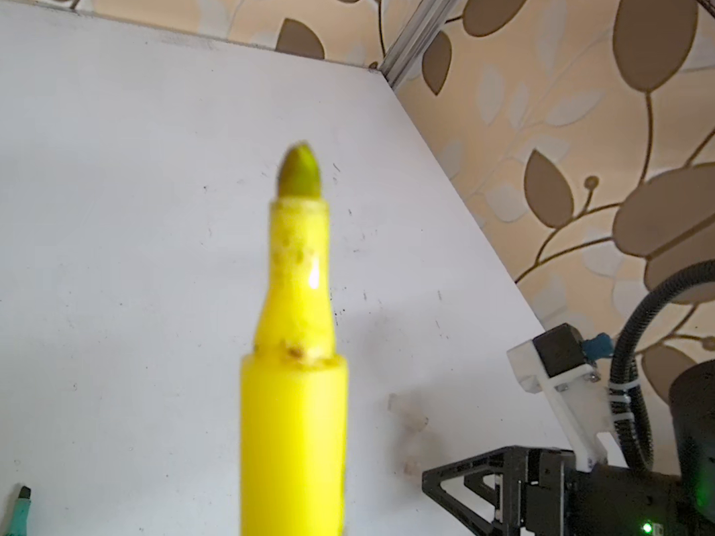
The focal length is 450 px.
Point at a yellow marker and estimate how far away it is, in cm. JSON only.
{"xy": [294, 369], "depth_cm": 5.7}
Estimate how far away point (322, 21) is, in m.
0.654
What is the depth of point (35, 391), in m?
0.288
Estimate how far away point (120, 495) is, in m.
0.283
